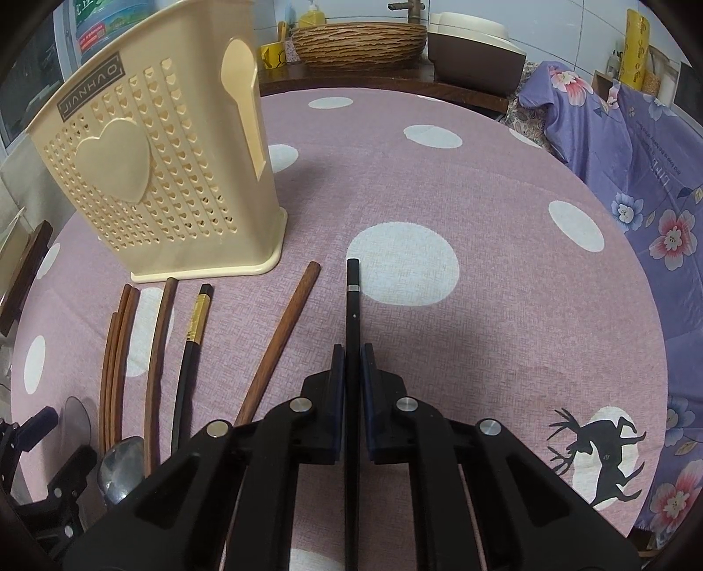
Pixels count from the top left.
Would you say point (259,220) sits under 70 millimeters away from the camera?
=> no
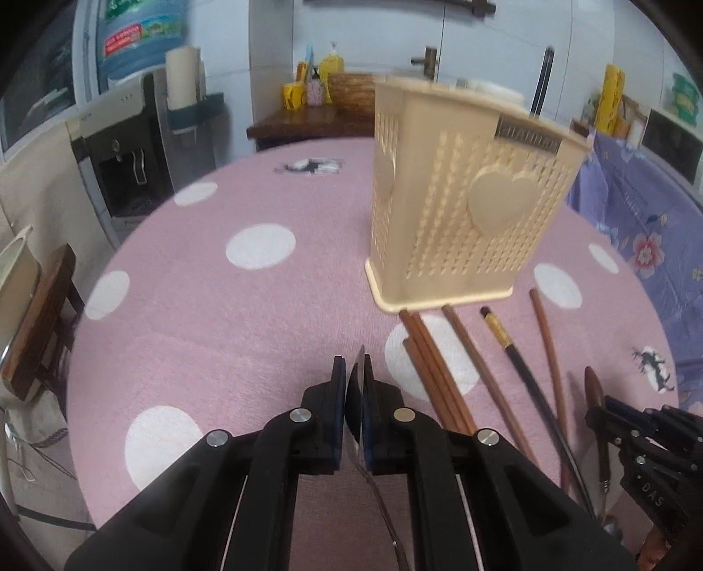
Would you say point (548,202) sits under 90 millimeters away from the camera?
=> no
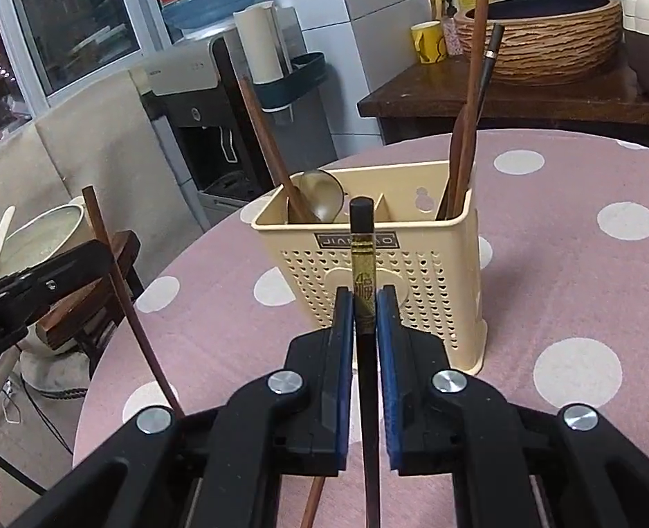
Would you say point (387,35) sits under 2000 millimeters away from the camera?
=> yes
